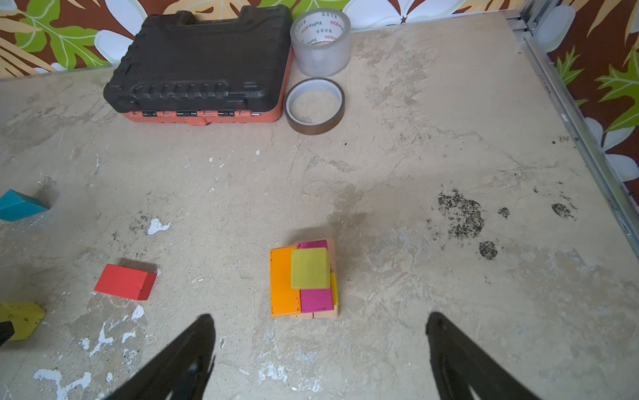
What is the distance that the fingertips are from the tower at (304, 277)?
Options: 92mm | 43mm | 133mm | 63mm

92mm

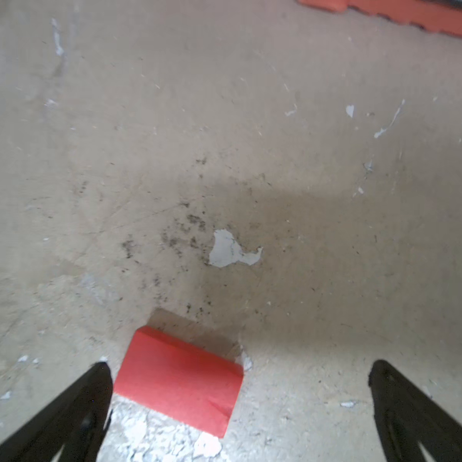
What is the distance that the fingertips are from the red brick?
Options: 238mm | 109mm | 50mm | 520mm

50mm

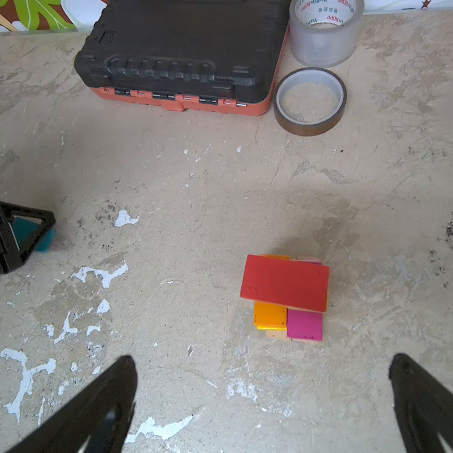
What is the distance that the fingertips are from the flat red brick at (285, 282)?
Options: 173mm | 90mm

90mm

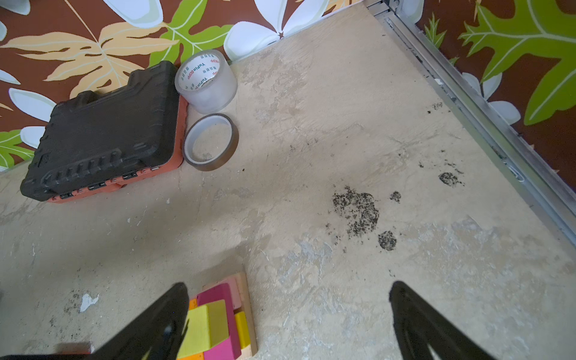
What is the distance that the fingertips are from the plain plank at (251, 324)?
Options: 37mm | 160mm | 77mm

160mm

